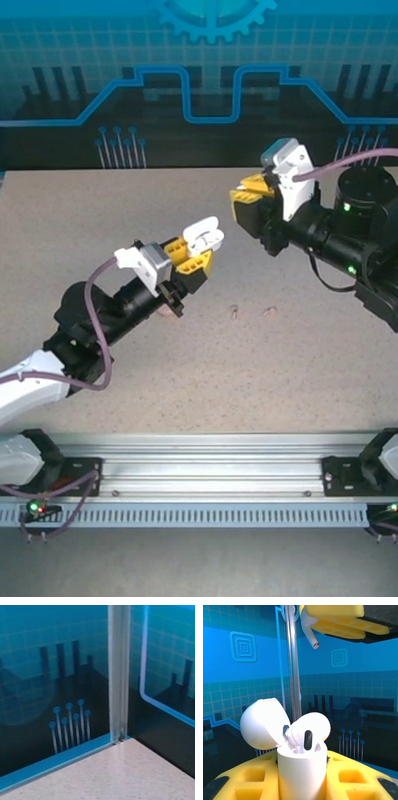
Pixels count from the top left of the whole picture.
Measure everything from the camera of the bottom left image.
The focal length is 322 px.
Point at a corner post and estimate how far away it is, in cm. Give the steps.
Position in the image: (118, 641)
Opposite edges: (108, 642), (129, 642)
Size in pixels = 129 - 108 = 21 px
Physical size ~ 5.7 cm
Distance from the camera = focal length * physical size / size in pixels = 322 * 5.7 / 21 = 87.4 cm
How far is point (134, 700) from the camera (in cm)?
93.2
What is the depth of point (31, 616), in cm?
69.6
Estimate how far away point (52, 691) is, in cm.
81.7
